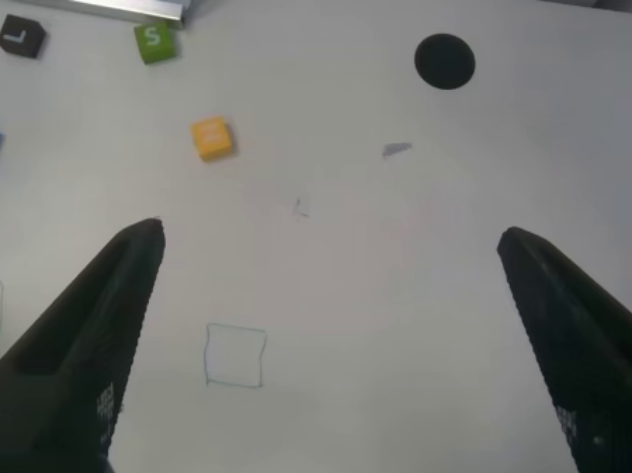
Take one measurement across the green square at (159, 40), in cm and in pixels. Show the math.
Real size ≈ 3.3 cm
Opposite edges: (138, 46), (173, 37)
Size in the image = √((173 - 138)² + (46 - 37)²) = 36 px
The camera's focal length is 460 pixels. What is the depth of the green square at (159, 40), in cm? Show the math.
Depth = focal length · real size / size in the image = 460 · 3.3 / 36 = 42.2 cm
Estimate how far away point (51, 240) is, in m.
0.391
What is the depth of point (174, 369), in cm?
37.8
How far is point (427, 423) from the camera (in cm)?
38.0
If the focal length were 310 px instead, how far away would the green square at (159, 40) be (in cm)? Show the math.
Depth = focal length · real size / size in the image = 310 · 3.3 / 36 = 28.4 cm
